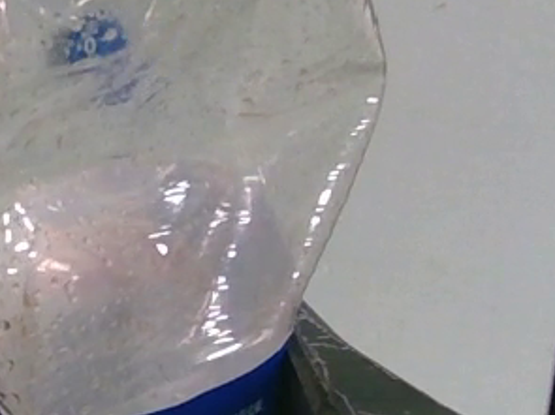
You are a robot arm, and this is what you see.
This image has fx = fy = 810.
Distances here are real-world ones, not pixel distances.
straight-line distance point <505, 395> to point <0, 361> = 0.278 metres
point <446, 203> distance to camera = 0.355 metres
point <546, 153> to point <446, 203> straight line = 0.047 metres
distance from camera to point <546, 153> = 0.360 metres
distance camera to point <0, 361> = 0.093 metres
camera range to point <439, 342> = 0.341 metres
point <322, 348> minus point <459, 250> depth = -0.242 metres
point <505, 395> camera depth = 0.337 metres
